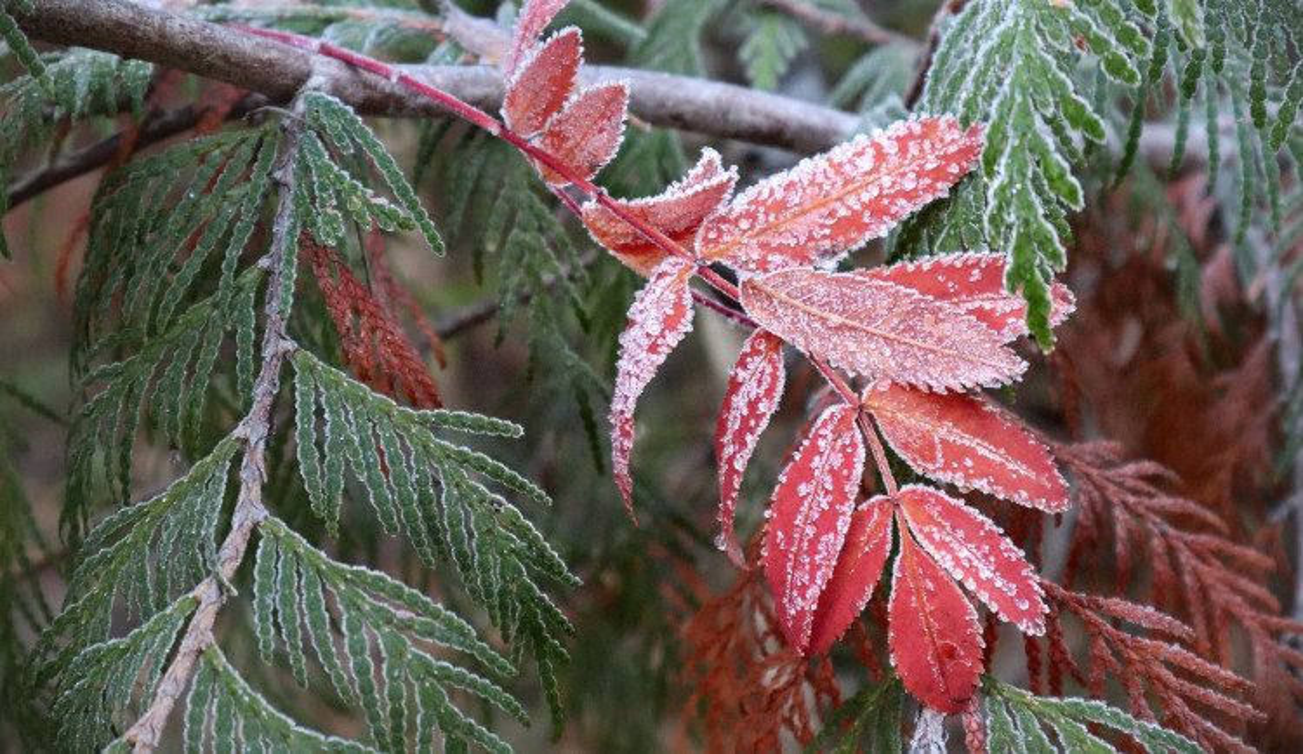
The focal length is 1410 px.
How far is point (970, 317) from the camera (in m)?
0.208
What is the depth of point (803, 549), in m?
0.210
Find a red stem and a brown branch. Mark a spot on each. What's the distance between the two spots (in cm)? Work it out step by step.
Red stem: at (570, 202), depth ≈ 23.1 cm
Brown branch: at (251, 468), depth ≈ 21.5 cm
Difference across the image ≈ 6.4 cm
Depth difference = 23.1 − 21.5 = 1.6 cm
Total distance = √(difference across the image² + depth difference²) = √(6.4² + 1.6²) = 6.6 cm
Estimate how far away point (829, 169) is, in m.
0.218
